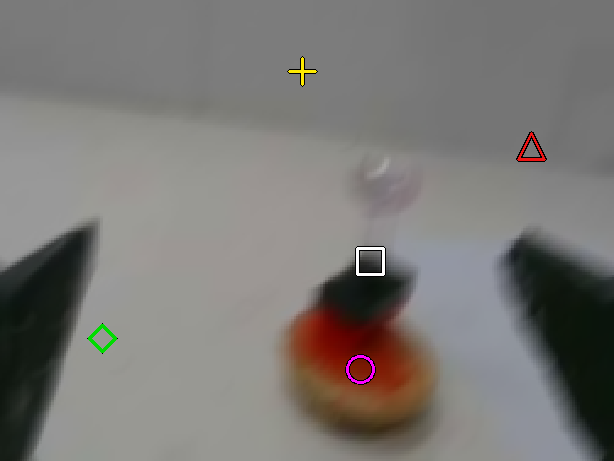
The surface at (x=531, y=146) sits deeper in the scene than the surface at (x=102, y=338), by 0.345m.
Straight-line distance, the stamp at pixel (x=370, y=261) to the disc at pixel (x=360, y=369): 0.040m.
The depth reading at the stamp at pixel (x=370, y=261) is 0.242m.
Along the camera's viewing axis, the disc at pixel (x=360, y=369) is 0.218m out.
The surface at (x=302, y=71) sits 0.536m from the camera.
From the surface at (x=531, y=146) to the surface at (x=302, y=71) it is 0.252m.
